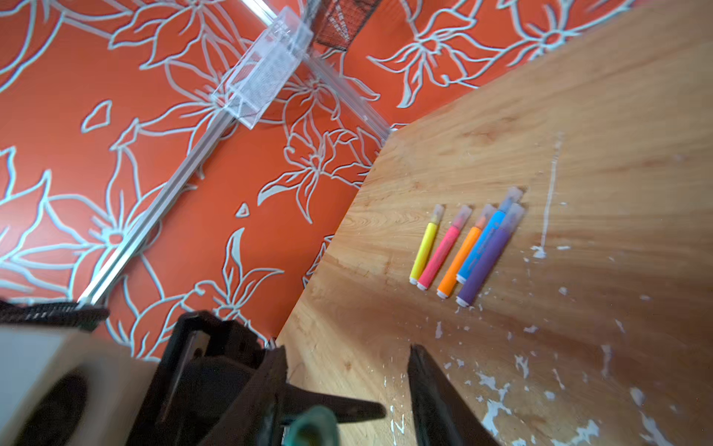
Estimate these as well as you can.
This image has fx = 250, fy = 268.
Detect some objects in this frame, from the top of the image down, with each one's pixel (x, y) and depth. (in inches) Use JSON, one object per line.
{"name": "clear plastic box", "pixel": [259, 76], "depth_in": 23.1}
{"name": "blue marker", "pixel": [514, 194], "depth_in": 12.6}
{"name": "purple marker", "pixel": [495, 246], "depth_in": 11.8}
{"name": "yellow marker", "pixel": [422, 257], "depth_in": 15.3}
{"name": "pink marker", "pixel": [428, 275], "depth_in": 14.2}
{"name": "orange marker", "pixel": [447, 284], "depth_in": 12.8}

